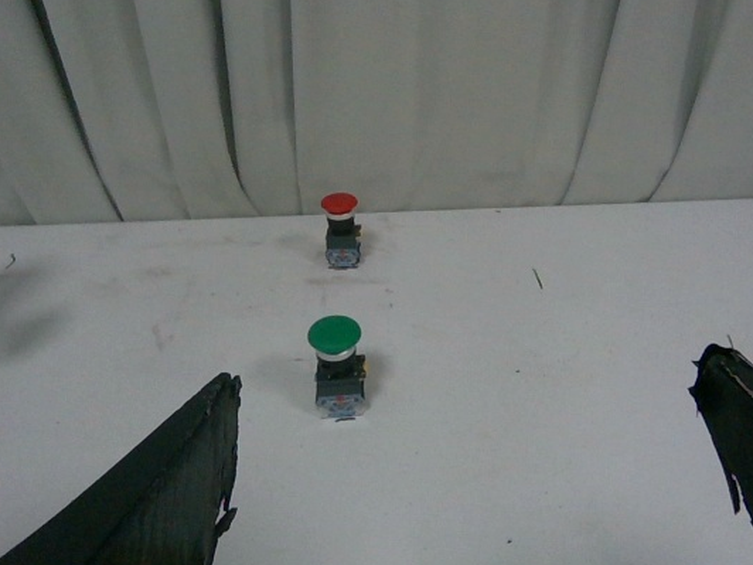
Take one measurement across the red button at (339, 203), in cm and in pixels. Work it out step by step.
True size ≈ 3.7 cm
Endpoints: (322, 203), (357, 203)
Size in pixels = 357 − 322 = 35 px
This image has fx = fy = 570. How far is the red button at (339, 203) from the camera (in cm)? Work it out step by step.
Depth = focal length × true size / size in pixels = 570 × 3.7 / 35 = 60.3 cm
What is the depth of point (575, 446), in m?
0.41
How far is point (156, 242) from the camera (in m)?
0.67
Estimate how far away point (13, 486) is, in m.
0.39
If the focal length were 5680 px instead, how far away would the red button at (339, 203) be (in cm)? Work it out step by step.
Depth = focal length × true size / size in pixels = 5680 × 3.7 / 35 = 600.5 cm
